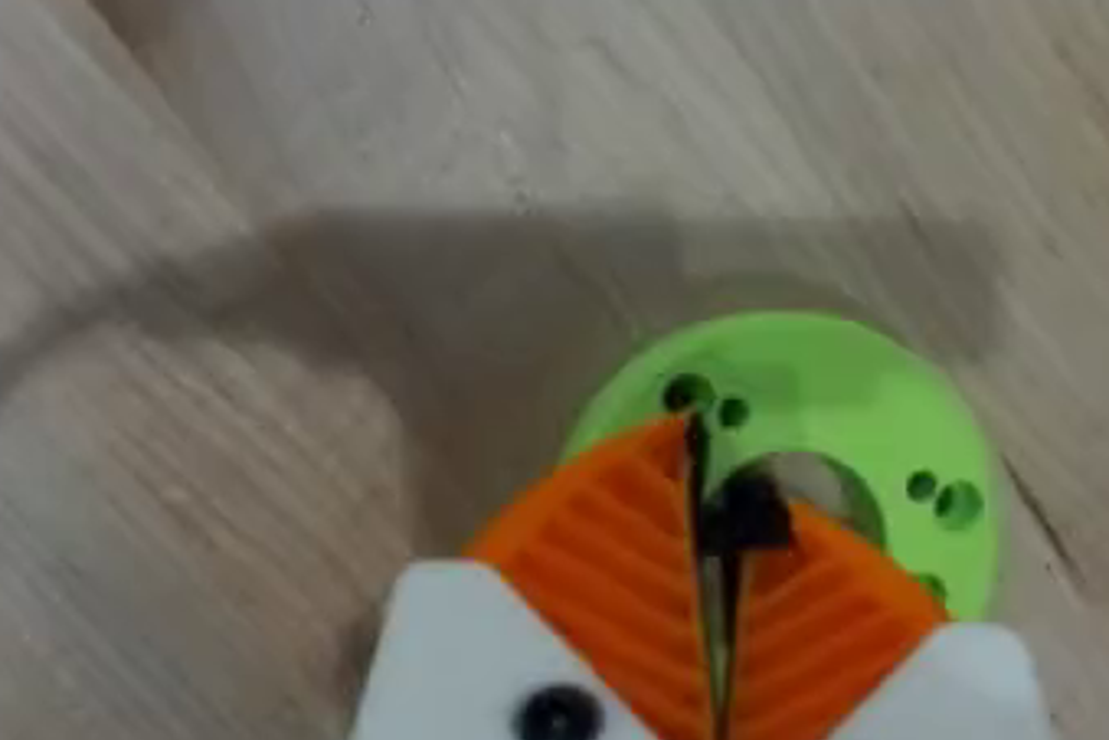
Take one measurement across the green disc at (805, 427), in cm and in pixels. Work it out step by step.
True span ~ 7.5 cm
Endpoints: (634, 359), (998, 505)
Apparent span = sqrt((998 - 634)**2 + (505 - 359)**2) = 392 px
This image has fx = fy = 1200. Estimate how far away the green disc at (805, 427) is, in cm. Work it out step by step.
Depth = focal length * true span / apparent span = 1200 * 7.5 / 392 = 23.0 cm
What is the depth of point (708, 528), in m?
0.18
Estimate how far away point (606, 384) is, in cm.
22.7
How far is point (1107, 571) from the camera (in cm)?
26.0
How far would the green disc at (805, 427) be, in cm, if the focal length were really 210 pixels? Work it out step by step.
Depth = focal length * true span / apparent span = 210 * 7.5 / 392 = 4.0 cm
